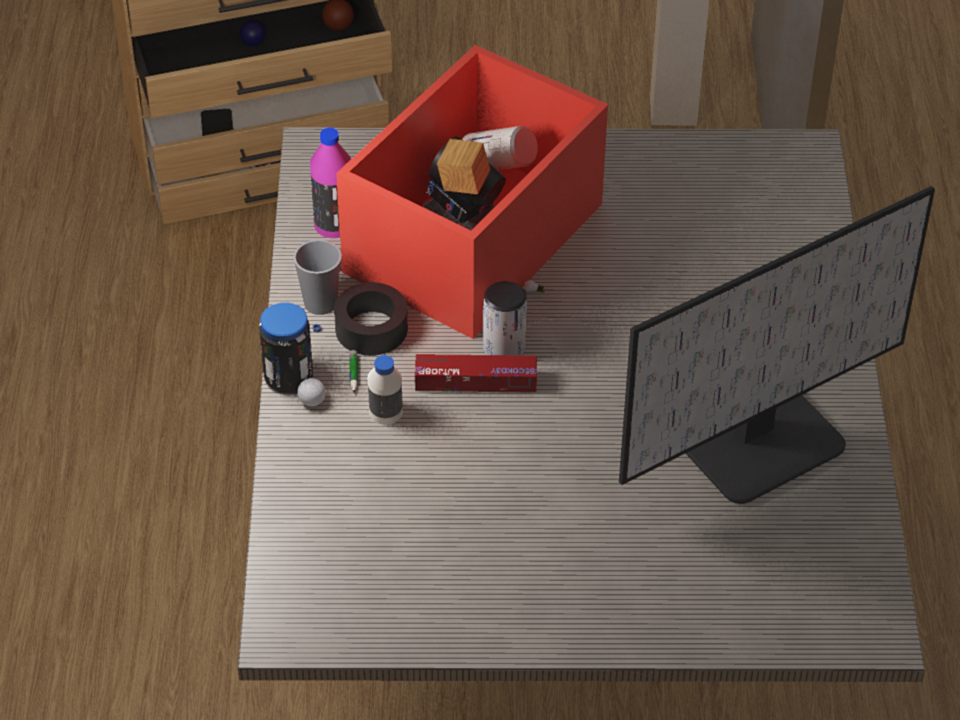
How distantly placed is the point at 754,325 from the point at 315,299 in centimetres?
75.6

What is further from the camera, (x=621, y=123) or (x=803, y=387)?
(x=621, y=123)

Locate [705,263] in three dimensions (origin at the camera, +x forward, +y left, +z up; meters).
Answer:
(3.801, -0.369, 0.158)

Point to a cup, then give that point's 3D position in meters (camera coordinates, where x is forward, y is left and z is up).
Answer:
[318,275], at (3.636, 0.253, 0.132)

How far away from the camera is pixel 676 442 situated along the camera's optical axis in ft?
11.124

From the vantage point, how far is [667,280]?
148.58 inches

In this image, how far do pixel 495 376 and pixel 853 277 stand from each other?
0.577 meters

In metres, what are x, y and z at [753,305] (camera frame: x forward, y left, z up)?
(3.268, -0.385, 0.077)

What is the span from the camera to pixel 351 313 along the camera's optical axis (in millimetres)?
3699

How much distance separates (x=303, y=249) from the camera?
3.679 m

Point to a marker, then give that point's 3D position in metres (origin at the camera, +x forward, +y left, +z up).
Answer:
(353, 369), at (3.620, 0.197, -0.015)

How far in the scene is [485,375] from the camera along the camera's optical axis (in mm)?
3579

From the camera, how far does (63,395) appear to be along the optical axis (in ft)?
15.297

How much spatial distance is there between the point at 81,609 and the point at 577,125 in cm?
136.4

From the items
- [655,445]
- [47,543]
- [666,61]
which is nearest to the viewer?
[655,445]

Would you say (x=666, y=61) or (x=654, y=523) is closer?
(x=654, y=523)

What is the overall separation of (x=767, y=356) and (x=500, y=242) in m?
0.484

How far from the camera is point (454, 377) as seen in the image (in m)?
3.582

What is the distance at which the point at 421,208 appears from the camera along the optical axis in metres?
3.567
